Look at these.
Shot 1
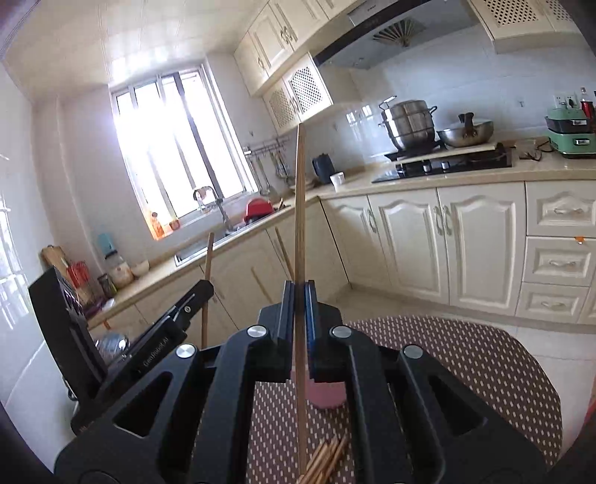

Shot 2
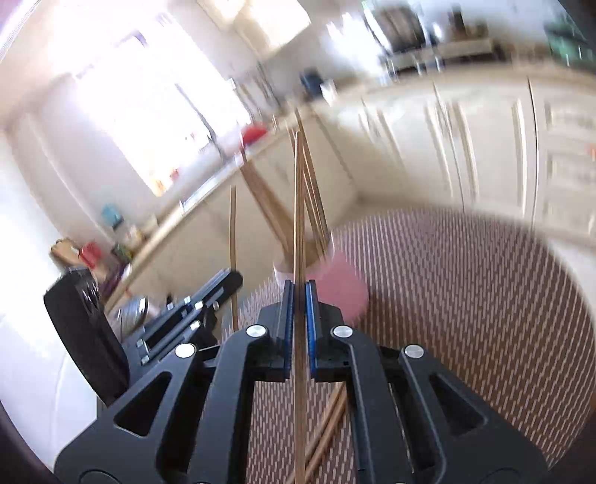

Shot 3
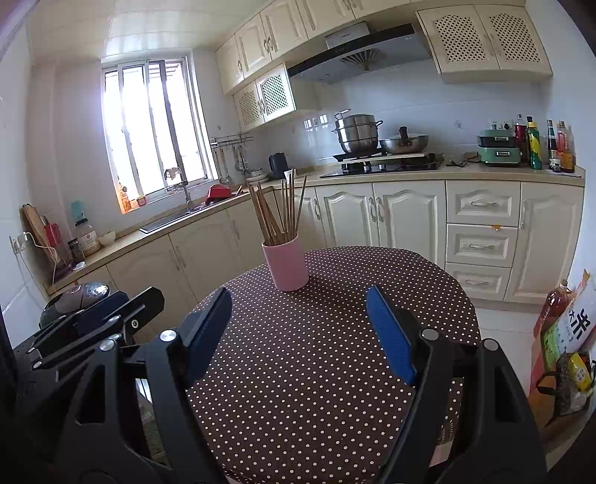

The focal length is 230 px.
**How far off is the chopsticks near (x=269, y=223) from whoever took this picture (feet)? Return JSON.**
{"estimate_ft": 1.7}

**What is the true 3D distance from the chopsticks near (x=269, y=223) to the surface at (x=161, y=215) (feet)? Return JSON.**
{"estimate_ft": 4.9}

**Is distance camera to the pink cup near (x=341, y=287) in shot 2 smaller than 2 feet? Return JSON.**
{"estimate": true}

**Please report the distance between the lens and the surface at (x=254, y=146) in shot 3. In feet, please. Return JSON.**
{"estimate_ft": 7.2}

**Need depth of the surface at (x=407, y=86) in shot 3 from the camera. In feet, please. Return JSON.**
{"estimate_ft": 4.1}

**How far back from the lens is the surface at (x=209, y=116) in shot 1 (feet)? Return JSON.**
{"estimate_ft": 5.6}

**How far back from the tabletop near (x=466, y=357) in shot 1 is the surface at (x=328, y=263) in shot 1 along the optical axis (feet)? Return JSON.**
{"estimate_ft": 4.4}

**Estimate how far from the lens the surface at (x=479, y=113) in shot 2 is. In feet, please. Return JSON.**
{"estimate_ft": 1.9}

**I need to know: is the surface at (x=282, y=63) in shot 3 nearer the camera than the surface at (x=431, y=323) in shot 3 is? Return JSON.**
{"estimate": false}

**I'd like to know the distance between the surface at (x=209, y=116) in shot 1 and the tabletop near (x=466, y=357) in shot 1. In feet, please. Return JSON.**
{"estimate_ft": 7.0}

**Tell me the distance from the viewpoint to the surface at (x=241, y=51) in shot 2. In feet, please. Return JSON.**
{"estimate_ft": 4.7}

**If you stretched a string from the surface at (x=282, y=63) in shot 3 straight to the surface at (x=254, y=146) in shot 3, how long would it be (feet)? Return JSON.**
{"estimate_ft": 3.1}

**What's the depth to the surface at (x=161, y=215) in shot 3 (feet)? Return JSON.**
{"estimate_ft": 5.2}

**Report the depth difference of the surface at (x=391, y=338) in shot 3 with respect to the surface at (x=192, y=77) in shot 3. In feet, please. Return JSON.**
{"estimate_ft": -5.2}

